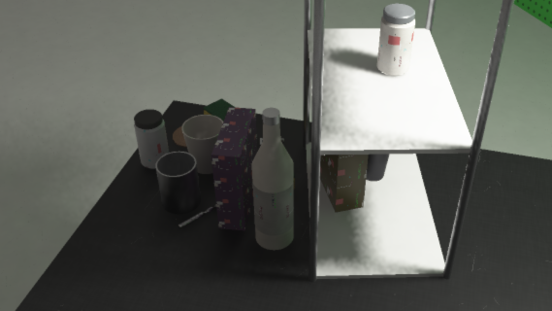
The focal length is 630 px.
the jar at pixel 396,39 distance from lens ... 3.6 ft
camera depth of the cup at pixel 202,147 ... 4.5 ft
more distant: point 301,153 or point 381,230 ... Point 301,153
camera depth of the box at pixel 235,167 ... 3.9 ft
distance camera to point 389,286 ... 3.8 ft
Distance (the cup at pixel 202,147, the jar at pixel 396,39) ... 1.6 ft
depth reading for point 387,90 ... 3.7 ft
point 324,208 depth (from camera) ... 4.3 ft
